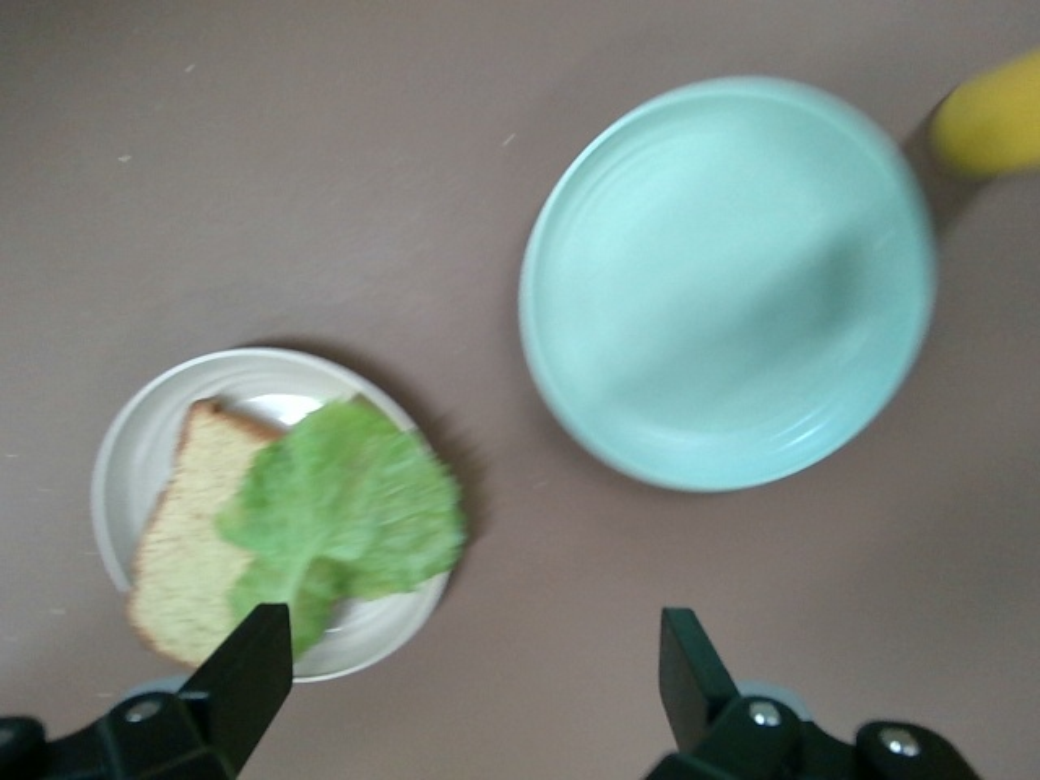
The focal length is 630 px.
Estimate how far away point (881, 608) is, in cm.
37.3
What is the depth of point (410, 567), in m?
0.34
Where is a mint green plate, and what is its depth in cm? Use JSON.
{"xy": [727, 280], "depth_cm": 32.8}
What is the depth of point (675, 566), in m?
0.37
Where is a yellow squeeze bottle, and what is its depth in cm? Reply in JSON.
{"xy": [987, 122], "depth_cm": 27.3}
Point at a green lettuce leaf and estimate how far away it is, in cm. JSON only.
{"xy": [345, 507], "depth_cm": 32.8}
